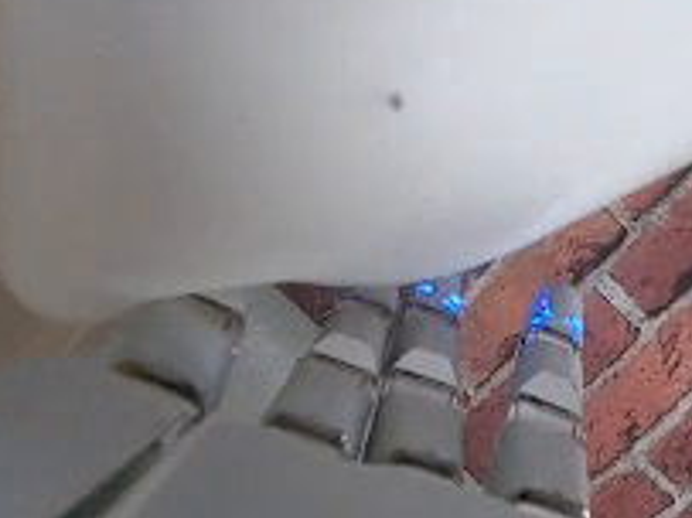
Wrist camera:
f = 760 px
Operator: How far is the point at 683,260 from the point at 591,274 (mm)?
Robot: 78 millimetres
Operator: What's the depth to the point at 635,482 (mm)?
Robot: 662 millimetres
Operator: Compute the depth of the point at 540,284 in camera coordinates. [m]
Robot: 0.636 metres
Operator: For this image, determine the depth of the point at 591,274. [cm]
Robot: 62.1 centimetres
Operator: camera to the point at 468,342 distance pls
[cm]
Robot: 66.8 centimetres
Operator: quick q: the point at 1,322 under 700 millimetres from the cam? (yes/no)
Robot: Yes
